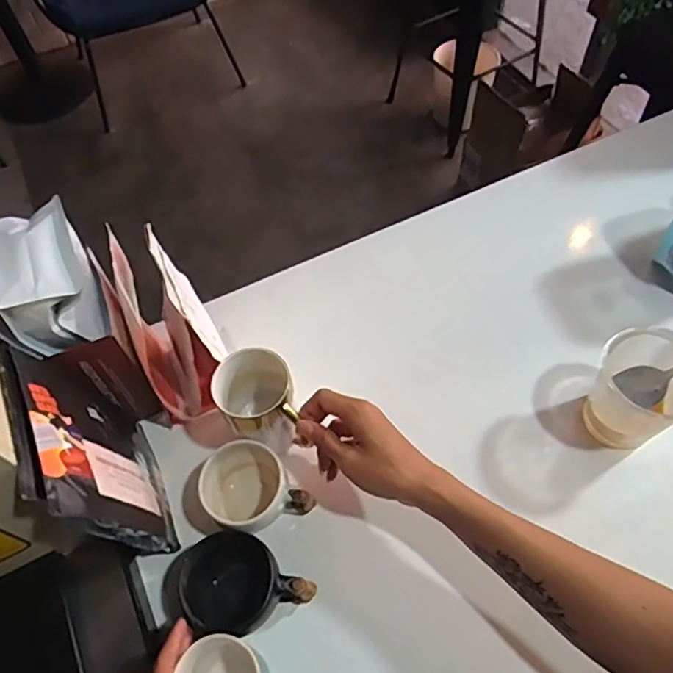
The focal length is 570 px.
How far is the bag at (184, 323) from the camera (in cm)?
55.7
